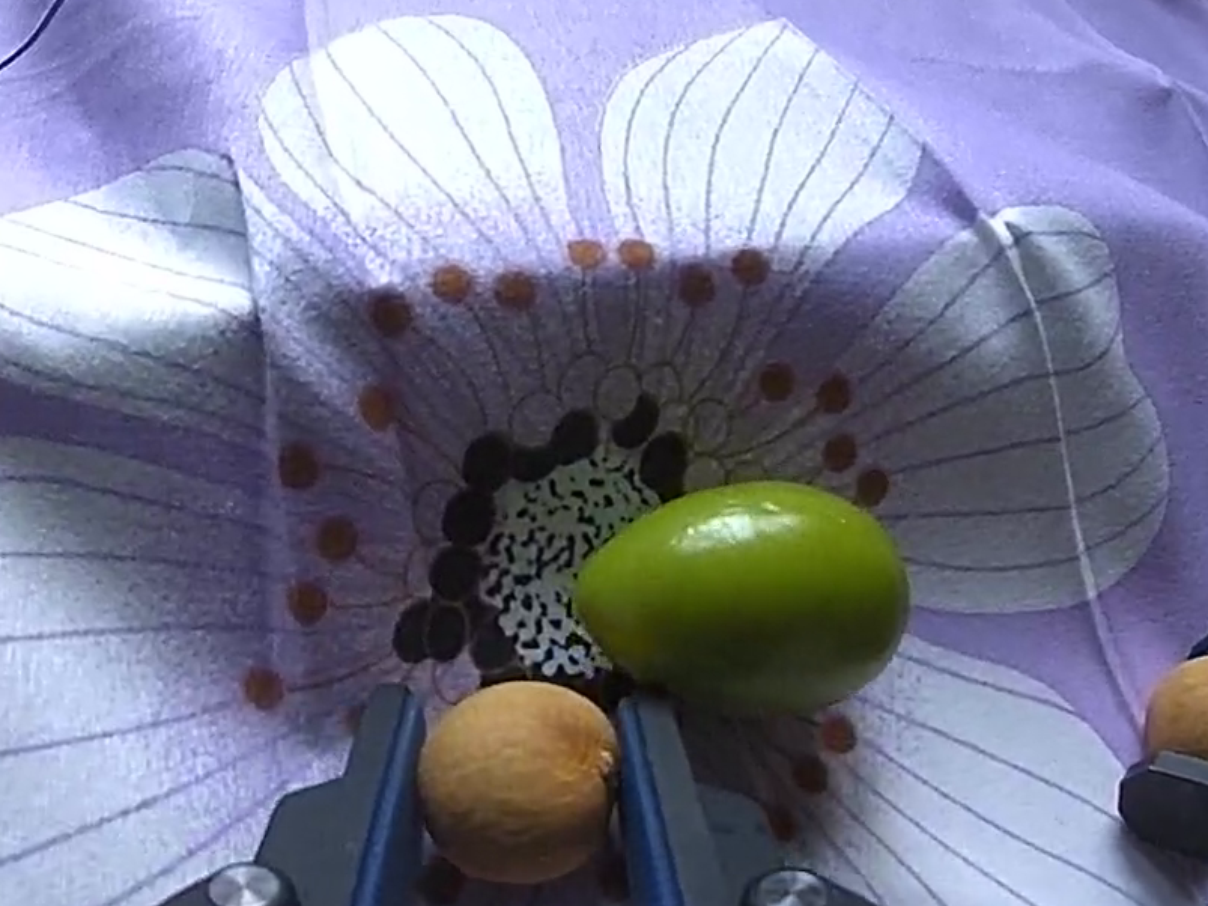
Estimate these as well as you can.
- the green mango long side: 5 cm
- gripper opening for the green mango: 3 cm
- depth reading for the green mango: 11 cm
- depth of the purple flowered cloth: 12 cm
